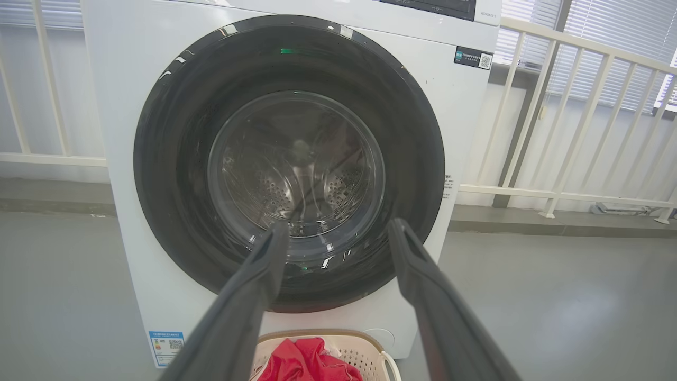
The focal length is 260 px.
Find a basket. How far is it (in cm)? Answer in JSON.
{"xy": [363, 353], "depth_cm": 57.0}
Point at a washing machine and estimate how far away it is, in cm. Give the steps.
Location: (290, 106)
Opposite edges: (111, 183), (458, 183)
Size in the image = 458 − 111 = 347 px
True size ≈ 59.4 cm
Depth = focal length × true size / size in the image = 260 × 59.4 / 347 = 44.5 cm
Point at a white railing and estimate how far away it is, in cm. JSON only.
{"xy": [525, 28], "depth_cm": 124.1}
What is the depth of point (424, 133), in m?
0.419
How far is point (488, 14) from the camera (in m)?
0.399
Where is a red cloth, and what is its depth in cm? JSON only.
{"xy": [299, 361], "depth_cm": 47.5}
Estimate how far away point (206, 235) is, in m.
0.447
